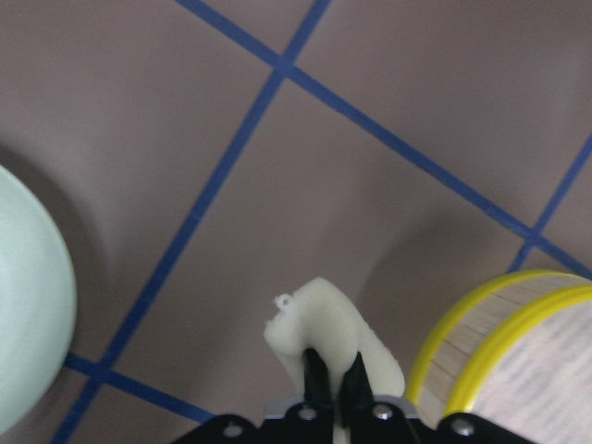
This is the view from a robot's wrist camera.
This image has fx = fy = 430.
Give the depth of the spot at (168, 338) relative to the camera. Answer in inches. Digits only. 12
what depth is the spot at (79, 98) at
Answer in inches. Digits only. 10
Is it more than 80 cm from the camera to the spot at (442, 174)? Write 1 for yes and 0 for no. 0
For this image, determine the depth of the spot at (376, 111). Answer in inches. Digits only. 12
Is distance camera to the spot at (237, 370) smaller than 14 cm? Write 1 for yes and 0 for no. 0
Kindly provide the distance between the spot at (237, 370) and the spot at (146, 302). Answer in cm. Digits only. 8
